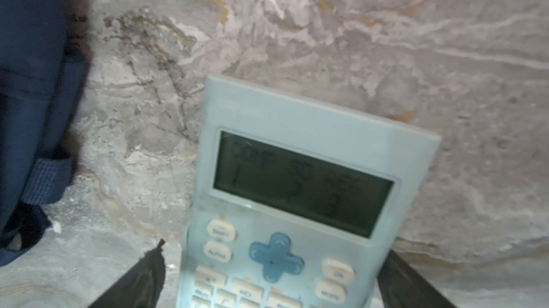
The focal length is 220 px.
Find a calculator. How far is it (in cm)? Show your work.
Pixel: (311, 172)
Endpoints: (192, 204), (396, 232)
Span in pixels = √((396 − 192)² + (232 − 204)²) = 206 px
Physical span ≈ 7.5 cm
Distance = focal length × physical span ÷ span in pixels = 220 × 7.5 ÷ 206 = 8.0 cm
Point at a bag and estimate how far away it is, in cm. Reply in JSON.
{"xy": [26, 69], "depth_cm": 8.1}
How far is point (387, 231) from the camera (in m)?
0.076
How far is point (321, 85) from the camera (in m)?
0.082
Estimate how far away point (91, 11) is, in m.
0.091
